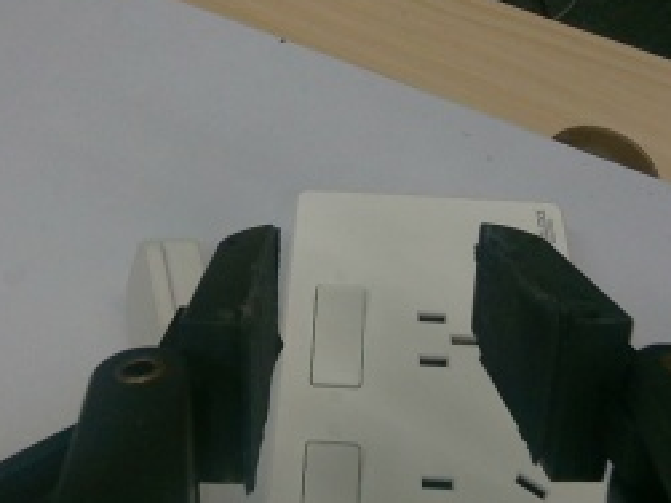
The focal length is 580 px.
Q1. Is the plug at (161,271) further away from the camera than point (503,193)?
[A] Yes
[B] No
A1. [B] No

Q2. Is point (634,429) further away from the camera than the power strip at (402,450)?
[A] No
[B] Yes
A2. [A] No

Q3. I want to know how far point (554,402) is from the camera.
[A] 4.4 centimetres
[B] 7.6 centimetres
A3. [B] 7.6 centimetres

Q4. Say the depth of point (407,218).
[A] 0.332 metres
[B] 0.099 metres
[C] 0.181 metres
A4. [C] 0.181 metres

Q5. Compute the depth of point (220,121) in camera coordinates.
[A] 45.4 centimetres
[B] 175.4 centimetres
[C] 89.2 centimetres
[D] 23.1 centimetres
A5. [D] 23.1 centimetres

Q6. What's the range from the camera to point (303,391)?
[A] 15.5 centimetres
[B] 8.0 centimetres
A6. [A] 15.5 centimetres

